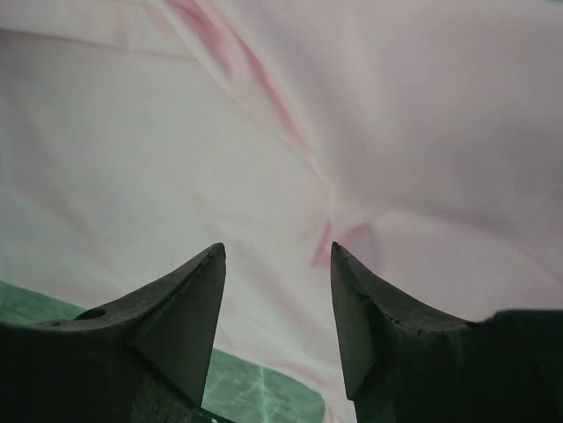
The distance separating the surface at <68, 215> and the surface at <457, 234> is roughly 13.0 inches.
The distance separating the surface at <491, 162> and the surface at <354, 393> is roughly 7.1 inches.
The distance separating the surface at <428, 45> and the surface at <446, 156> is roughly 2.7 inches.
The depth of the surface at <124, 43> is 10.0 inches.
